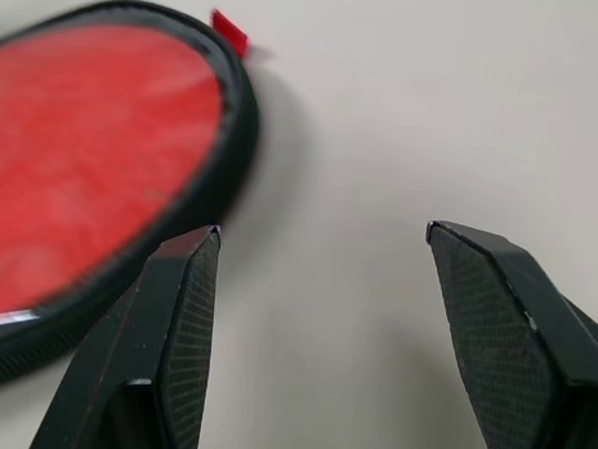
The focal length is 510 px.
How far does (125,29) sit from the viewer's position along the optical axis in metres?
0.233

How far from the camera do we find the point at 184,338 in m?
0.070

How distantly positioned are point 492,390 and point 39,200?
0.164m

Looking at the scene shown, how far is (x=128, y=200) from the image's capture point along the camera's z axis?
0.174 meters

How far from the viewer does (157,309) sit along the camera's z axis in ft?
0.225

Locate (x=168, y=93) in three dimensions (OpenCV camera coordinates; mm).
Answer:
(-54, -54, 204)

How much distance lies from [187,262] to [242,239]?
0.091 metres

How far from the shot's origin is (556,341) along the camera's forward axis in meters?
0.066

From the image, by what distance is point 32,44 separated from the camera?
239 millimetres

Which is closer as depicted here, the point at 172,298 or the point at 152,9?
the point at 172,298

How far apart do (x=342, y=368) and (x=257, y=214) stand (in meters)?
0.070

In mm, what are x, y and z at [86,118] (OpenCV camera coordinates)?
(-88, -44, 203)

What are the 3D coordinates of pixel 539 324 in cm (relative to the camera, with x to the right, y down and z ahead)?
(3.1, 1.3, 6.8)

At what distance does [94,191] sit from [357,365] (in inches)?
4.49

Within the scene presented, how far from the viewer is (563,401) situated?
0.063 meters

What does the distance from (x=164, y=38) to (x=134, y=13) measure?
2.8 centimetres

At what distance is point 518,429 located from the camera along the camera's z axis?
2.79 inches

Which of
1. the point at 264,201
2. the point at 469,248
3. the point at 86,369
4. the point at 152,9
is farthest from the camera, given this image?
the point at 152,9

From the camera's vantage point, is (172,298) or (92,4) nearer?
(172,298)

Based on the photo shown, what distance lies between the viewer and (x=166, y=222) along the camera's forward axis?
164mm

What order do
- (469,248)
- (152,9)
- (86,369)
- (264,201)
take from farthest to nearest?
(152,9), (264,201), (469,248), (86,369)

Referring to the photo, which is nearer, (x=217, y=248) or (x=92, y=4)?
(x=217, y=248)

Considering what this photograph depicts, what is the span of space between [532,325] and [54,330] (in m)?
0.137
